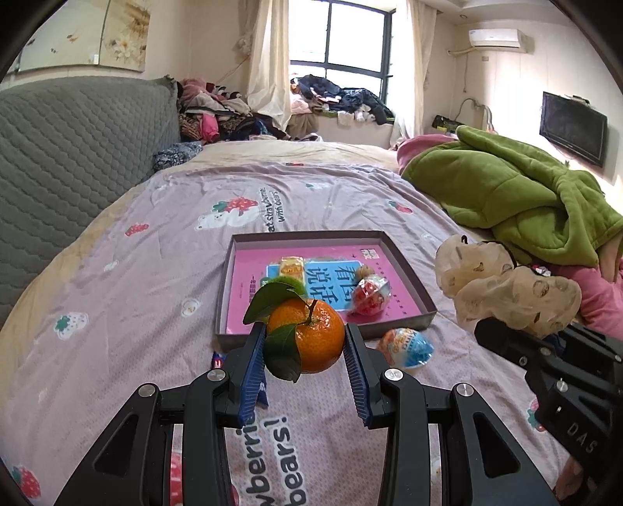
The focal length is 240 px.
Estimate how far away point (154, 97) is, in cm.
92.9
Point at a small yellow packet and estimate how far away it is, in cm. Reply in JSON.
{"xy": [292, 267], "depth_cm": 36.8}
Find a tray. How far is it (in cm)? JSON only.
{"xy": [422, 301], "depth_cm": 33.9}
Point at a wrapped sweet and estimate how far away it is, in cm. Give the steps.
Pixel: (370, 297)
Opposite edges: (367, 316), (375, 274)
Size in the image = sqrt((375 - 367)^2 + (316 - 274)^2) = 43 px
True size: about 5.8 cm
Distance = focal length * true size / size in the image = 240 * 5.8 / 43 = 32.4 cm
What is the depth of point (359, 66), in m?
2.451
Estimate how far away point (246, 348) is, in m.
0.095
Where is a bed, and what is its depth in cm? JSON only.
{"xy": [116, 311], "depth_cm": 28.4}
